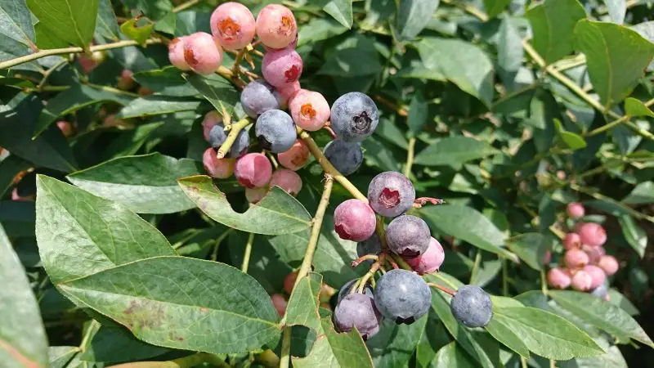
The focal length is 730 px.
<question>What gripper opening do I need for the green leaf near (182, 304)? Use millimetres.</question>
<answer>Roughly 22mm.</answer>
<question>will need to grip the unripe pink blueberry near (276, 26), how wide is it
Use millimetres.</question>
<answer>Roughly 12mm.</answer>
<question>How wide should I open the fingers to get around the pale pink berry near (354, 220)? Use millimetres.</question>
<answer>Roughly 12mm.</answer>
